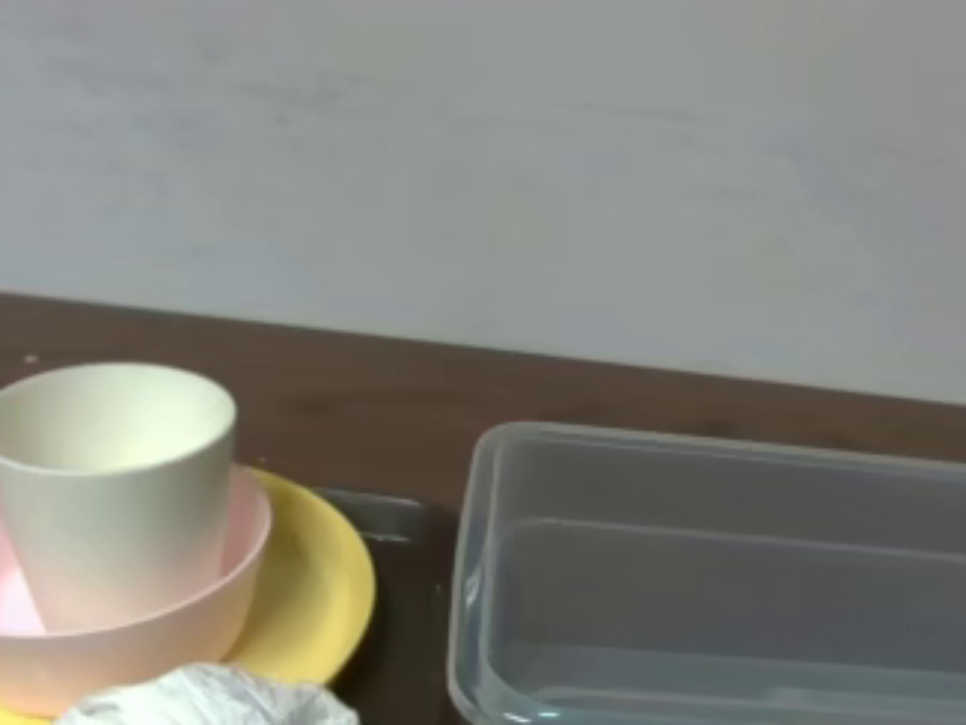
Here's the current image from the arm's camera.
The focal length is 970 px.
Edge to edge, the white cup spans 7.2 centimeters.
